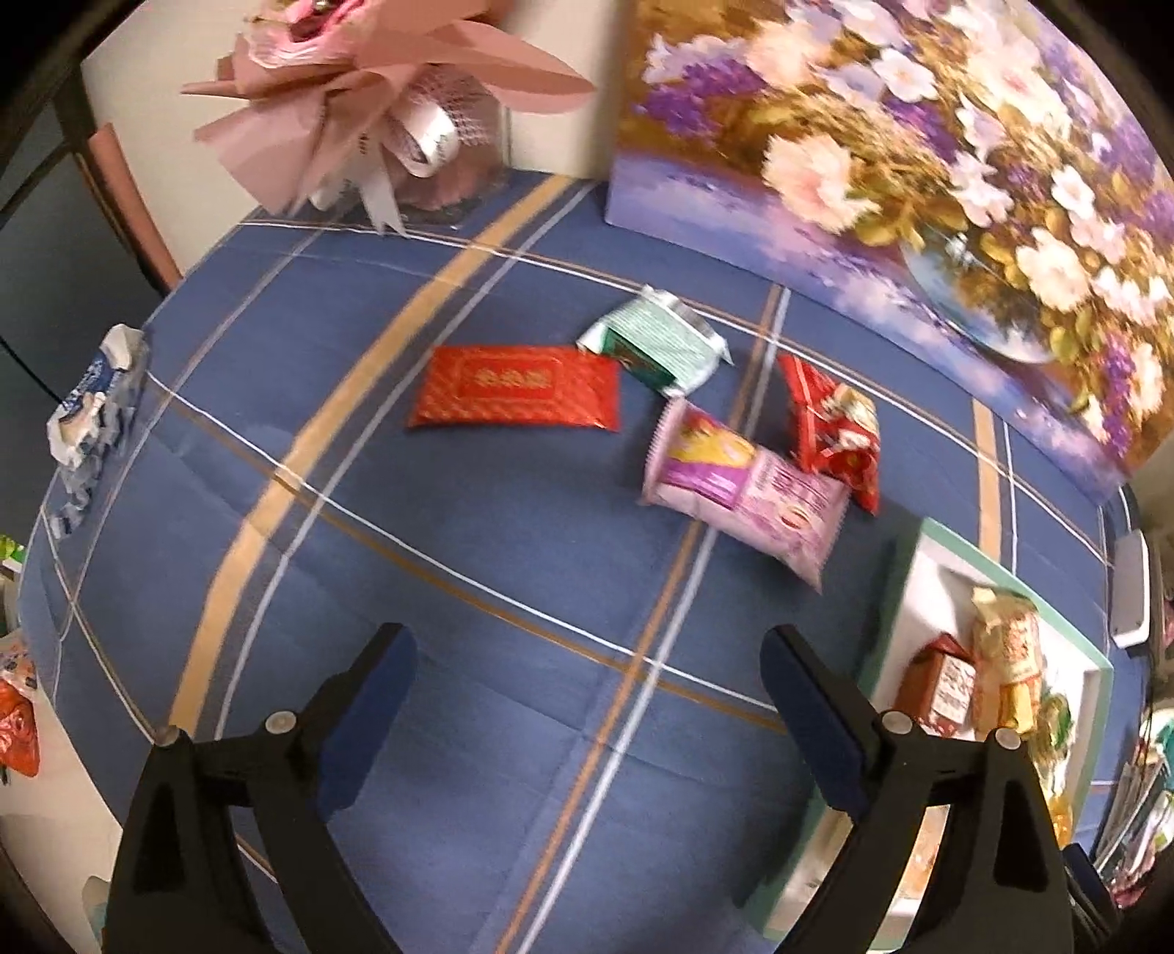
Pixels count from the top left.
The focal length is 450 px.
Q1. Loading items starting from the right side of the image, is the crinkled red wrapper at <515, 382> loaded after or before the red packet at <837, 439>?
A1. after

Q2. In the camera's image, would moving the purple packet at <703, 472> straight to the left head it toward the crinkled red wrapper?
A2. yes

